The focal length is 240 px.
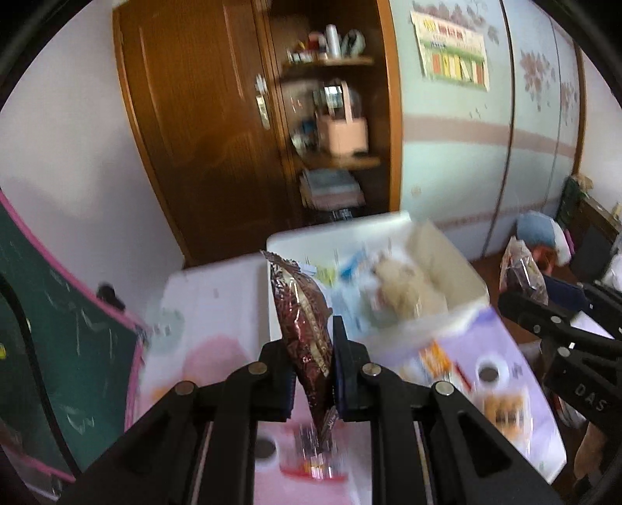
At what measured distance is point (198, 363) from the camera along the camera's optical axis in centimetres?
35.8

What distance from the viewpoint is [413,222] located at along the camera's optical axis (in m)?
0.464

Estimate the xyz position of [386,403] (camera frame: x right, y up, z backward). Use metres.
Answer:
(0.024, -0.043, -0.062)

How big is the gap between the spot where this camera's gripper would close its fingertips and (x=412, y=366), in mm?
244

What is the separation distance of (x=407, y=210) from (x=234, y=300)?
85.7cm

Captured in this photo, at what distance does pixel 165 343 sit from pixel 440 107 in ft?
3.819

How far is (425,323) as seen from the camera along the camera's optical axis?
0.883 feet

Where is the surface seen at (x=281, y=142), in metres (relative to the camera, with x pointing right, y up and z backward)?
(-0.166, 0.720, -1.286)

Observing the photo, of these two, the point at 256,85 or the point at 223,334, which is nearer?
the point at 223,334

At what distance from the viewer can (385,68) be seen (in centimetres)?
58.0

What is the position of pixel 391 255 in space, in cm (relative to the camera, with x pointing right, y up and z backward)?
(17.6, 1.6, -49.3)

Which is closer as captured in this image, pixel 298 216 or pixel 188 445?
pixel 188 445

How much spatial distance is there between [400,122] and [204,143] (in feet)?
3.569

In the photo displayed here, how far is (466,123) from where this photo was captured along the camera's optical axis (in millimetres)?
743

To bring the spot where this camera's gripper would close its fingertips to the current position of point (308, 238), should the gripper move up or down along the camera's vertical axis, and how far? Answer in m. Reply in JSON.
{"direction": "up", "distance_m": 0.082}

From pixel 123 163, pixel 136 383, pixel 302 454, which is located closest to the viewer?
pixel 302 454

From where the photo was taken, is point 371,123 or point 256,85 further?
point 256,85

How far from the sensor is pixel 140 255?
3.526 ft

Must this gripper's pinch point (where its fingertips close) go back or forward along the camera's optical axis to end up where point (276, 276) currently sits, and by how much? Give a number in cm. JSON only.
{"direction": "back", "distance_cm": 4.1}

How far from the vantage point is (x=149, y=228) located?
3.906 ft

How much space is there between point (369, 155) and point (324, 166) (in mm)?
200

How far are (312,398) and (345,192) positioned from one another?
118.7 centimetres

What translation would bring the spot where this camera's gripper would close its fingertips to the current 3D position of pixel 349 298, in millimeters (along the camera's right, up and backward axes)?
(69, -25, -271)

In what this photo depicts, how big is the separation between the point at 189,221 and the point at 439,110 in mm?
1598

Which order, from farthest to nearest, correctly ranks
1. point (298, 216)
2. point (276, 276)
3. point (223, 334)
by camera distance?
point (298, 216), point (223, 334), point (276, 276)

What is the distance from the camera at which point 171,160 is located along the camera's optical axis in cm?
120.6

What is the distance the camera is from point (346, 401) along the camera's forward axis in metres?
0.068
